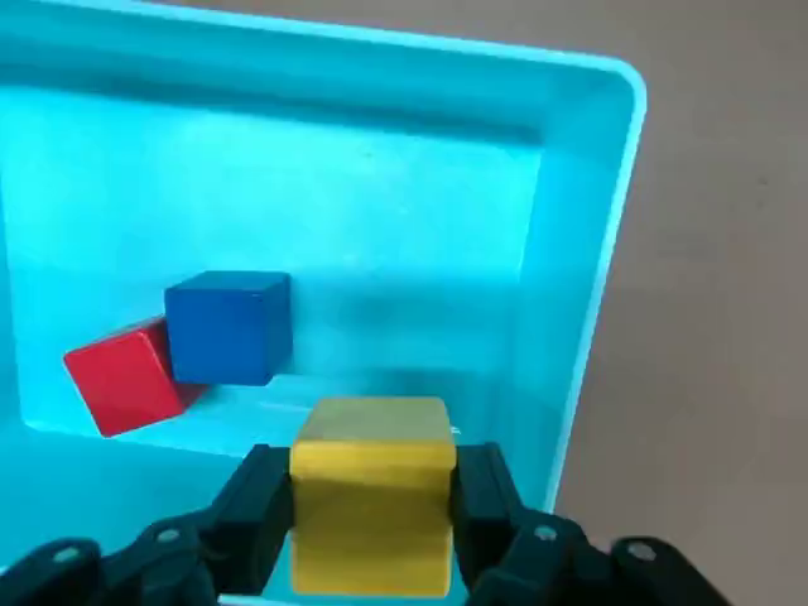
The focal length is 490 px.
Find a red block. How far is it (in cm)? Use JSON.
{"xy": [121, 371], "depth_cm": 24.3}
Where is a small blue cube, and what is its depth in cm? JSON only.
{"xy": [229, 318], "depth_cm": 23.4}
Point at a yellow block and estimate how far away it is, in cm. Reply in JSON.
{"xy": [374, 460], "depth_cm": 12.7}
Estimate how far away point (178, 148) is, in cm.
26.5
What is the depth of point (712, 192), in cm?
26.3
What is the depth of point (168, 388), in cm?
24.5
